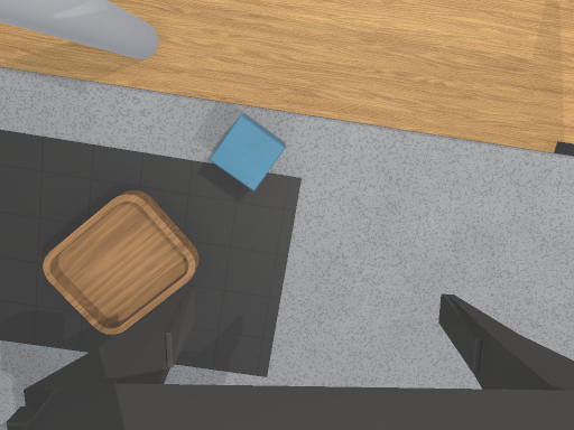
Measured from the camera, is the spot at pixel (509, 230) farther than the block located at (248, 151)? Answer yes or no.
yes
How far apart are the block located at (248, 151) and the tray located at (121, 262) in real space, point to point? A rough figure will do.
166 mm or so.
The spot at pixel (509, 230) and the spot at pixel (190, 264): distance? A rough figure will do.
Close to 294 mm.
